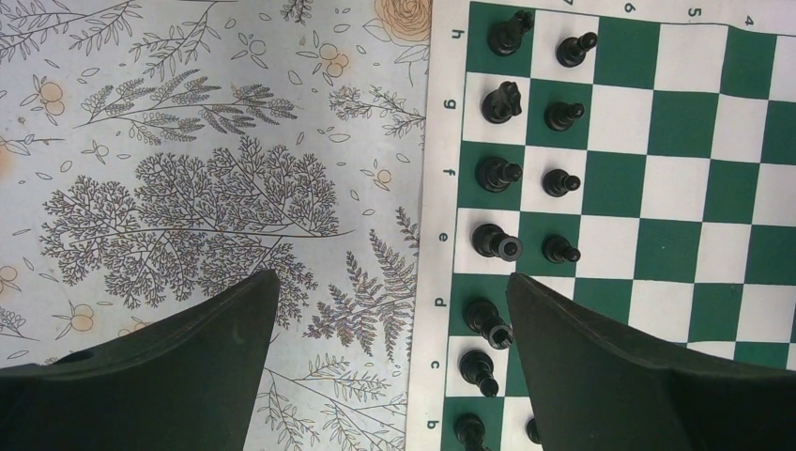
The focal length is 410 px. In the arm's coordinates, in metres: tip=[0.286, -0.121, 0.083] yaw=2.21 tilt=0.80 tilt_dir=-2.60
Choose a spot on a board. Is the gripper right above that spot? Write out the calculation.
Board: at (675, 220)
Where the gripper would land: (382, 253)
Error right in the picture ~ 0.174 m
Error up in the picture ~ 0.018 m
Picture right, in the arm's axes = (cos(yaw), sin(yaw)) = (cos(2.21), sin(2.21)) = (-0.597, 0.803)
Picture up, in the arm's axes = (-sin(yaw), cos(yaw)) = (-0.803, -0.597)
Move = error right * picture right + error up * picture up = 0.174 * (-0.597, 0.803) + 0.018 * (-0.803, -0.597) = (-0.118, 0.129) m
New position = tip + move = (0.286, -0.121) + (-0.118, 0.129) = (0.168, 0.008) m
Distance to move = sqrt((-0.118)**2 + 0.129**2) = 0.175 m
Lined up (within 0.02 m)? 0.175 >= 0.02, so no
